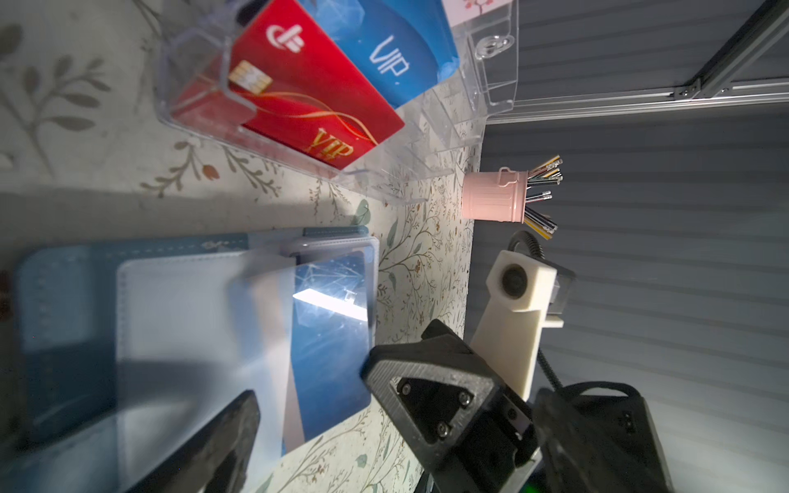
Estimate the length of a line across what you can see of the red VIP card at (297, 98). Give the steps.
Physical size ~ 4.4 cm
Edge pixels: (259, 133), (345, 56)
Size in pixels = sqrt((345 - 259)**2 + (133 - 56)**2) = 115 px
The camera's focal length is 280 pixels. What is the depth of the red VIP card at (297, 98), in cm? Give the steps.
Depth = focal length * physical size / size in pixels = 280 * 4.4 / 115 = 10.7 cm
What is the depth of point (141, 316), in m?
0.085
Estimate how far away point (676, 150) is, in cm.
61.7
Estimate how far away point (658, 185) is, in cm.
62.5
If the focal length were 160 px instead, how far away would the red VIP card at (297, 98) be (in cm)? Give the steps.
Depth = focal length * physical size / size in pixels = 160 * 4.4 / 115 = 6.1 cm
